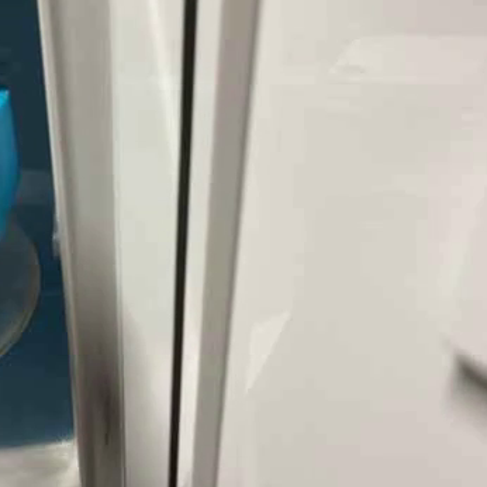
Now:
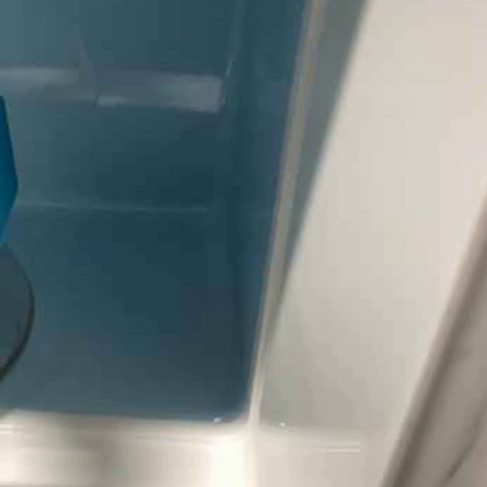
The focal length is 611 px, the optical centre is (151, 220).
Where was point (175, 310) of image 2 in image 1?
[37, 388]
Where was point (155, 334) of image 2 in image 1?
[23, 408]
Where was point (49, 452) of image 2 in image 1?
out of view
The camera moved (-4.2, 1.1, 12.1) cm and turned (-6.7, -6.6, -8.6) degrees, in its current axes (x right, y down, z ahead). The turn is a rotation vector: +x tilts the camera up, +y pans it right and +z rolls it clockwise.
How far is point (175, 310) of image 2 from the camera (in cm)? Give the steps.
Same point in image 1: (37, 388)
Lens distortion: small
Without the rotation = (37, 388) rotated by (6.7, 6.6, 8.6) degrees = (93, 298)
Parallax in x = 93 − 175 = -82 px
Pixels from centre = 93 − 151 = -58 px
Depth = (focal length × move right − pixels from centre × move ahead) / parallax = (611 × (-4.2) − (-58) × 12.1) / (-82) = (-2566.2 − (-701.8)) / (-82) = -1864.4 / (-82) = 22.7 cm
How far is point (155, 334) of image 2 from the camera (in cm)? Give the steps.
Same point in image 1: (23, 408)
Lens distortion: small
Without the rotation = (23, 408) rotated by (6.7, 6.6, 8.6) degrees = (77, 315)
Parallax in x = 77 − 155 = -78 px
Pixels from centre = 77 − 151 = -74 px
Depth = (focal length × move right − pixels from centre × move ahead) / parallax = (611 × (-4.2) − (-74) × 12.1) / (-78) = (-2566.2 − (-895.4)) / (-78) = -1670.8 / (-78) = 21.4 cm
